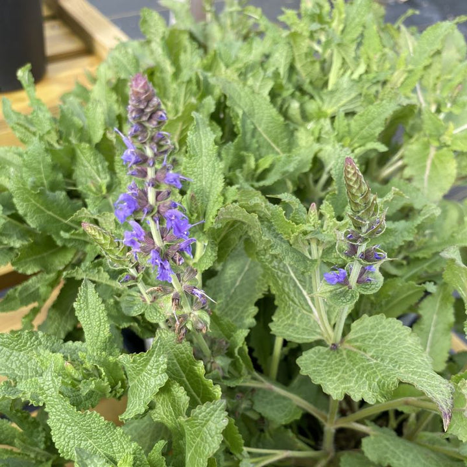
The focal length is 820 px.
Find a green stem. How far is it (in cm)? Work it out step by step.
Location: (315, 290)
Edges: (312, 239), (328, 342)
Apparent size = √((328 − 312)² + (342 − 239)²) = 104 px
True size ≈ 4.9 cm
Depth = focal length × true size ÷ apparent size = 820 × 4.9 ÷ 104 = 38.6 cm
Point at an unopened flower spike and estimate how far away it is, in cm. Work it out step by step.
Location: (359, 232)
Edges: (352, 159), (352, 287)
Apparent size = 287 − 159 = 128 px
True size ≈ 4.9 cm
Depth = focal length × true size ÷ apparent size = 820 × 4.9 ÷ 128 = 31.4 cm
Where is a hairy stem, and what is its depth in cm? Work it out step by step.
Location: (385, 407)
Edges: (336, 421), (432, 402)
Apparent size = √((432 − 336)² + (421 − 402)²) = 98 px
True size ≈ 4.7 cm
Depth = focal length × true size ÷ apparent size = 820 × 4.7 ÷ 98 = 39.3 cm
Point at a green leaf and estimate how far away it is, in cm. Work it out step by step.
Location: (376, 365)
Edges: (303, 353), (450, 384)
Apparent size = √((450 − 303)² + (384 − 353)²) = 150 px
True size ≈ 6.6 cm
Depth = focal length × true size ÷ apparent size = 820 × 6.6 ÷ 150 = 36.1 cm
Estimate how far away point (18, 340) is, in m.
0.360
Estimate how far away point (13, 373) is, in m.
0.352
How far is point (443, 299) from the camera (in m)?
0.434
